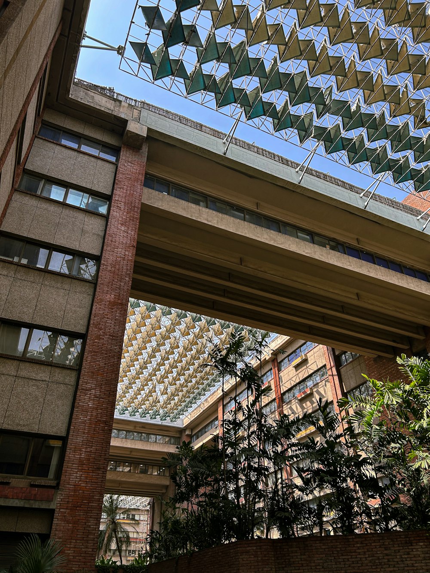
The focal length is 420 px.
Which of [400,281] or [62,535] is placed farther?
[400,281]

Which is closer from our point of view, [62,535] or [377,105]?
[62,535]

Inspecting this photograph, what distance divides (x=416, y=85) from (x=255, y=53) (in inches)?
270

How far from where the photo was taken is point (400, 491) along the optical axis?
437 inches

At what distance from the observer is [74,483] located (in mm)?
9805

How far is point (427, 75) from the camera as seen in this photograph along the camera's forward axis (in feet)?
54.8

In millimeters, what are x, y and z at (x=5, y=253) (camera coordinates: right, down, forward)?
(-5937, -927, 11922)

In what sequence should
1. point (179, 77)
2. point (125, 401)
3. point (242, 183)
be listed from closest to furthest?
point (179, 77)
point (242, 183)
point (125, 401)

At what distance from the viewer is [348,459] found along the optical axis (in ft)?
37.9

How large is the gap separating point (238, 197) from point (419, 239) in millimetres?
10065

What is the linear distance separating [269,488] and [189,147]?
41.9 feet

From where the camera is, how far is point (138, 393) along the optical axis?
38000 millimetres

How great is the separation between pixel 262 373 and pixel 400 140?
21.9 meters

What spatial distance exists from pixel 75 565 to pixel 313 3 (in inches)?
695

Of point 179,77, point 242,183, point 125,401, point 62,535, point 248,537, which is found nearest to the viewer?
point 62,535

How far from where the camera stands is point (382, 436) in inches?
497

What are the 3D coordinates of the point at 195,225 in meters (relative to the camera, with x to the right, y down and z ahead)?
(-0.77, -2.47, 16.84)

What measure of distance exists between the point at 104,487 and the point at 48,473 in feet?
4.64

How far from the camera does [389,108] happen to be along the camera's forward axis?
18.2 meters

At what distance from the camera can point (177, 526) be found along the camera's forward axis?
14984mm

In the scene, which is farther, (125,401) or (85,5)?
(125,401)

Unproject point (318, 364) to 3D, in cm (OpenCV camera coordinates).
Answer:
(719, 541, 2920)

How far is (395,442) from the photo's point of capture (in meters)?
12.4
